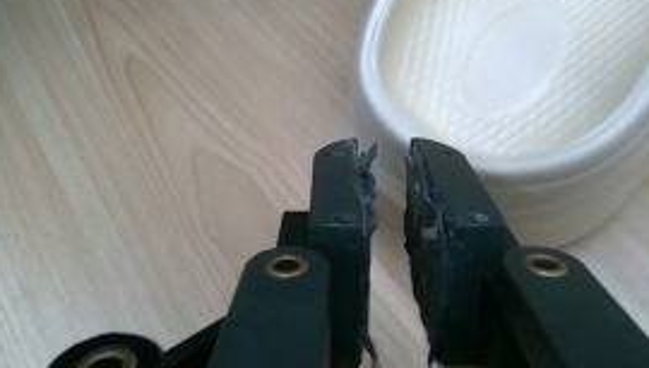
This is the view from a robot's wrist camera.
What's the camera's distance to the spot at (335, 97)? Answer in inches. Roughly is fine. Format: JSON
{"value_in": 7}
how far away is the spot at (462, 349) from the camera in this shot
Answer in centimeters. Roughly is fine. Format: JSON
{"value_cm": 8}
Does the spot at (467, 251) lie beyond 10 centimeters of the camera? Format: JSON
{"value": false}
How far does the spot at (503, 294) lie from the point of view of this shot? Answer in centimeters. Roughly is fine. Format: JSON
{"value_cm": 7}
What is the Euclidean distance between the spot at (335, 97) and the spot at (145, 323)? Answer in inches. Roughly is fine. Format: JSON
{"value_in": 4}
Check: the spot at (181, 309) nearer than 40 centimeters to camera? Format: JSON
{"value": true}
